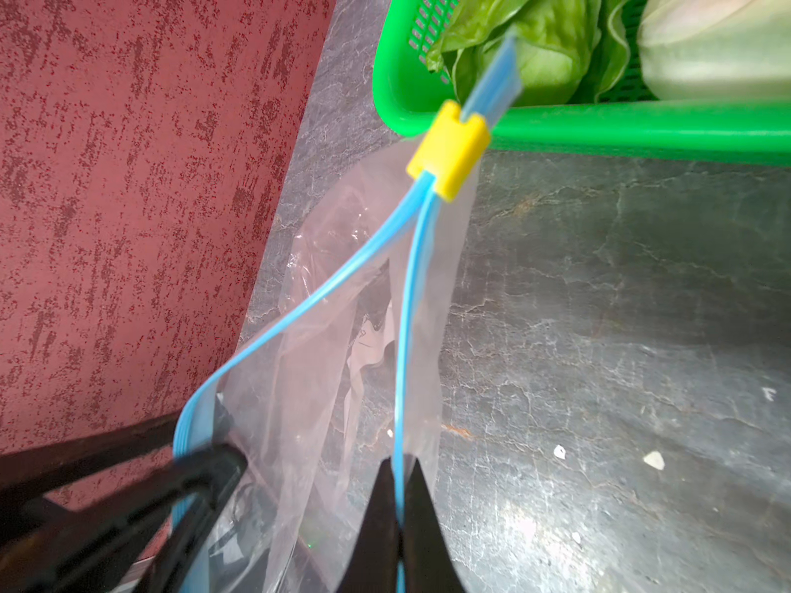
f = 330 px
Suppose the green basket at [610, 130] gets flicked horizontally so it leaves the picture as soon as possible. Does it go left or right?
right
Is the strip of image to the left of the green basket at [610, 130] narrower than the strip to its right?
no
